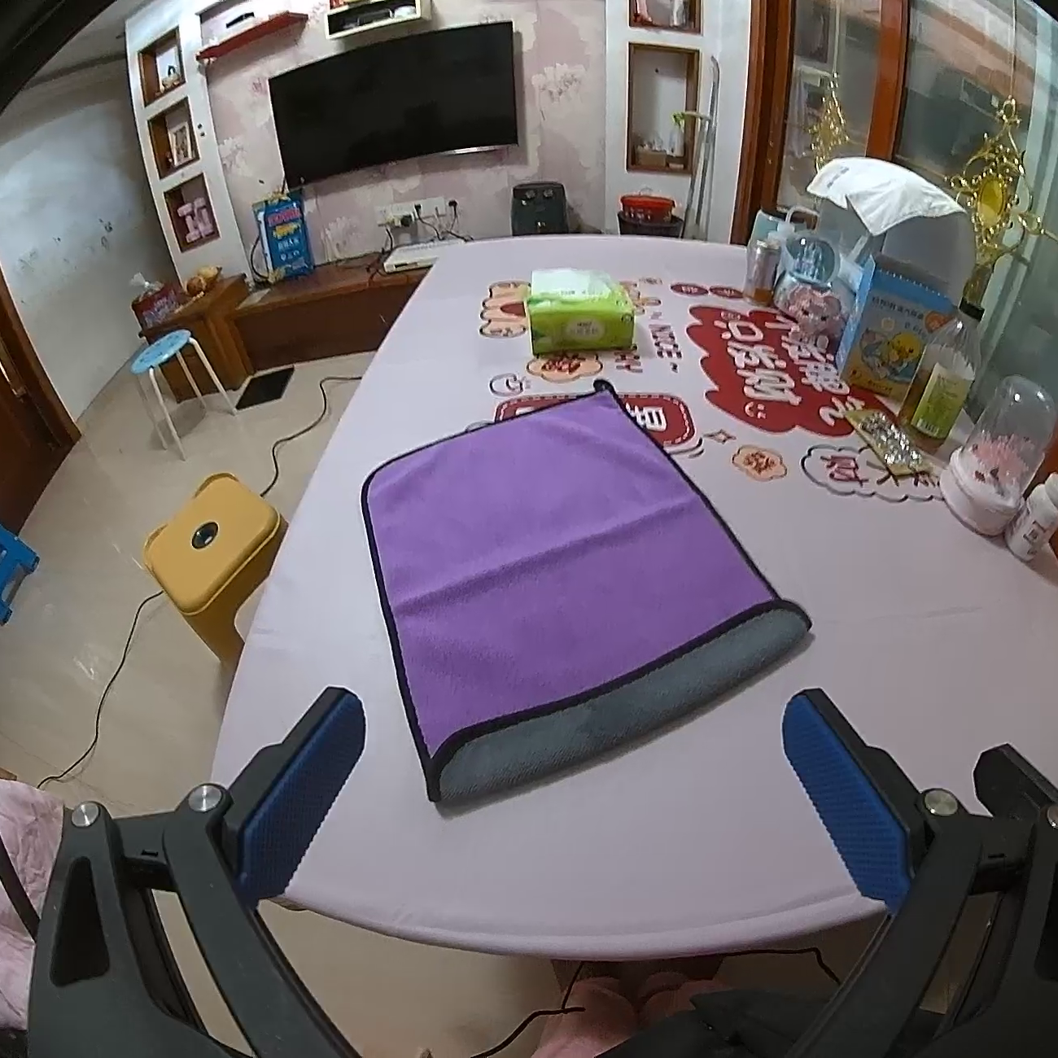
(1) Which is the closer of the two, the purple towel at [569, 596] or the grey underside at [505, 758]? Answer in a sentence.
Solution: Measured from the camera, the closer of the purple towel at [569, 596] and the grey underside at [505, 758] is the grey underside.
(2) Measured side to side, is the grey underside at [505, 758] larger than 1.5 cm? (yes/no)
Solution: yes
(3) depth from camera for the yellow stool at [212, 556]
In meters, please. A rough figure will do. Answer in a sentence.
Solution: The camera is separated from the yellow stool at [212, 556] by 0.80 m.
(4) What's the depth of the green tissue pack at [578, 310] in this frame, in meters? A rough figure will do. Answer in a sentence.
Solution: The estimated depth of the green tissue pack at [578, 310] from the camera is 0.57 m.
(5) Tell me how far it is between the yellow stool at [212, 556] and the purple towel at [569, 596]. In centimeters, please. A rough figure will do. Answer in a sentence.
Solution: The vector from the yellow stool at [212, 556] to the purple towel at [569, 596] has a length of 82 cm.
